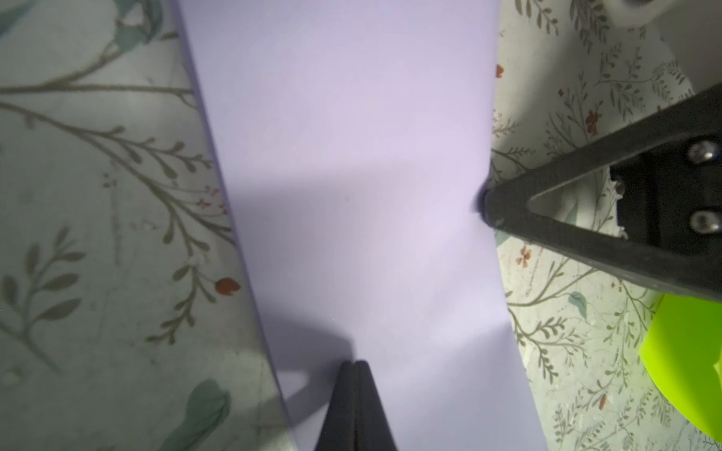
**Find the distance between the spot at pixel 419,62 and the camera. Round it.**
3 in.

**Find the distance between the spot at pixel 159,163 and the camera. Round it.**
3 in.

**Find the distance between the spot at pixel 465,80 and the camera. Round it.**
4 in.

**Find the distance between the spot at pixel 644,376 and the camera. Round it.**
8 in.

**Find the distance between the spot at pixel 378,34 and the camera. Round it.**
3 in.

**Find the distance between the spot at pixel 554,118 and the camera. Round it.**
6 in.

